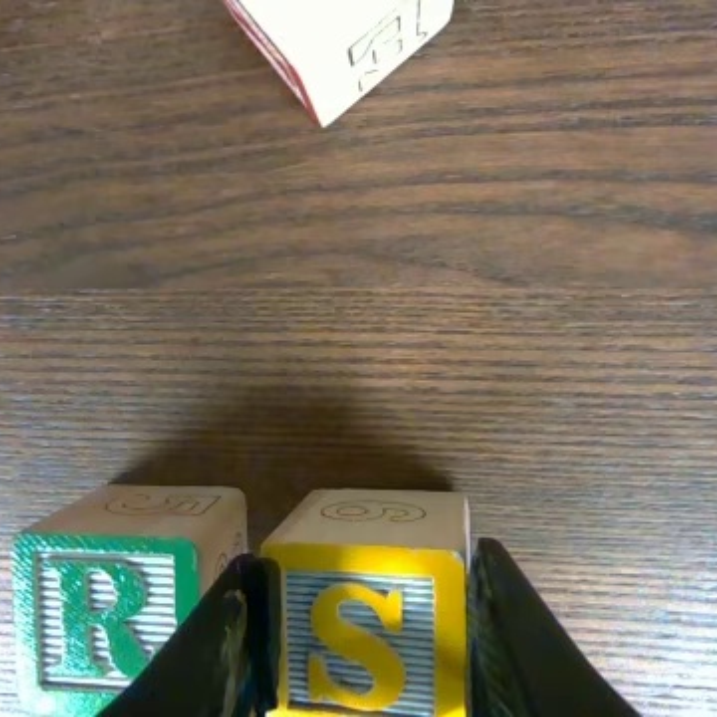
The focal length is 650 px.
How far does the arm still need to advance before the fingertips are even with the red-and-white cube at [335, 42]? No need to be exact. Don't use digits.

Thirty-five millimetres

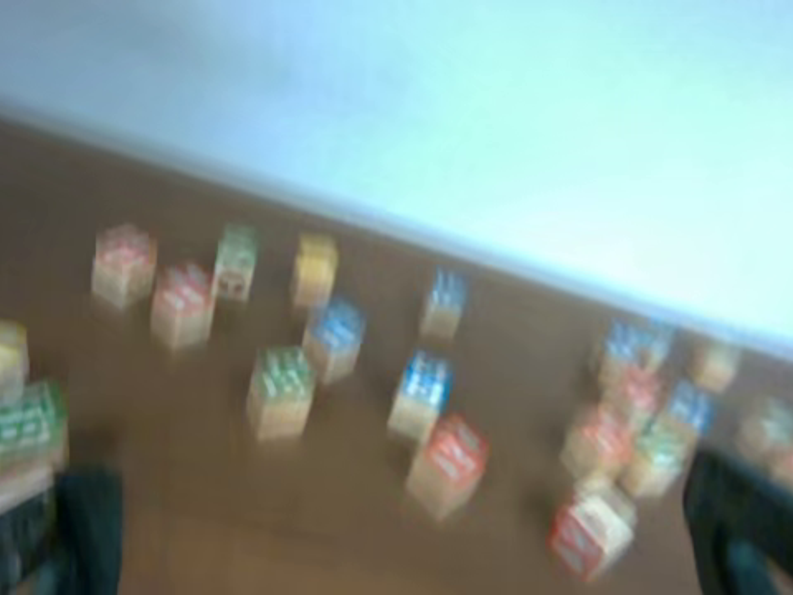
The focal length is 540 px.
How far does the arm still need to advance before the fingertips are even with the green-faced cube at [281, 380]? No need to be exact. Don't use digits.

Two hundred millimetres

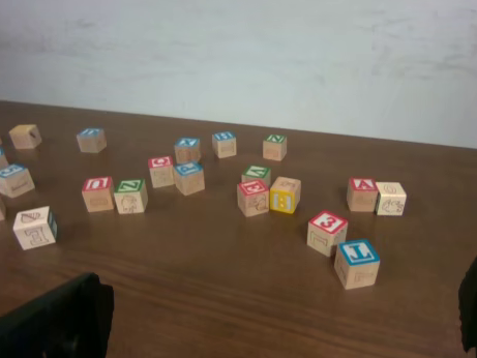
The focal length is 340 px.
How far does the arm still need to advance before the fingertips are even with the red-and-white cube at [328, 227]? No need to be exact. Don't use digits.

Two hundred fifteen millimetres

